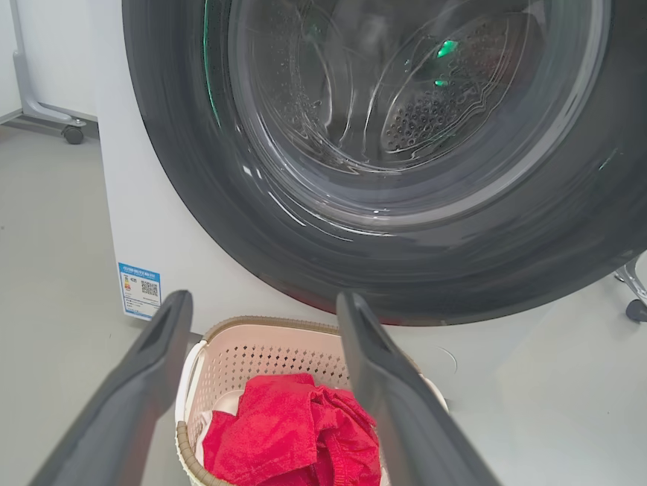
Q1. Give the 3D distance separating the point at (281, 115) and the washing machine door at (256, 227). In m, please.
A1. 0.123

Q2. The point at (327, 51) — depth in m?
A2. 0.370

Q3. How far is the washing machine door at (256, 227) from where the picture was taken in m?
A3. 0.416

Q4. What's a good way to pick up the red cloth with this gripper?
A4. Pinch a raised fold, then lift slowly.

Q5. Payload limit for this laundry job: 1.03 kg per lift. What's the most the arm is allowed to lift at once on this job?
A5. 1.03 kg

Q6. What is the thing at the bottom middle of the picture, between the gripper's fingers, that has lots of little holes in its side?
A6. A pink laundry basket.

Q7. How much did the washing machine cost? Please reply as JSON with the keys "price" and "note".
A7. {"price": null, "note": "The photo doesn't show what the machine cost, so I can't tell."}

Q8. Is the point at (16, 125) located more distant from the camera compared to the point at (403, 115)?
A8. Yes

